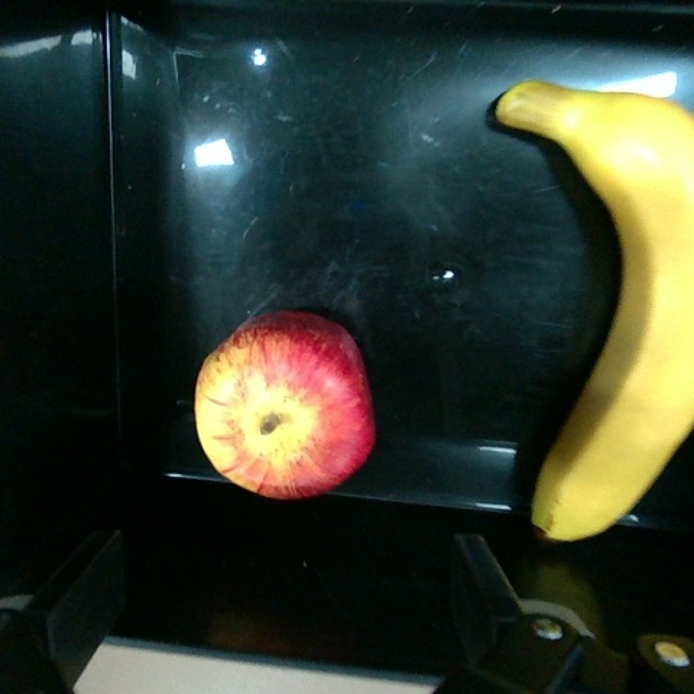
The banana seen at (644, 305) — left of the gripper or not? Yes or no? no
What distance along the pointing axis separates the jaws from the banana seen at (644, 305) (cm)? 5.2
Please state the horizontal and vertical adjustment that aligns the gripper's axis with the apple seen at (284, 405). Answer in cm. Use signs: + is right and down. (-0.3, -4.1)
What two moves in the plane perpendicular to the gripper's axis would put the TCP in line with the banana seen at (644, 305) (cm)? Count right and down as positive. (13.1, -7.6)
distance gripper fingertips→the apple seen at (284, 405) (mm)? 55
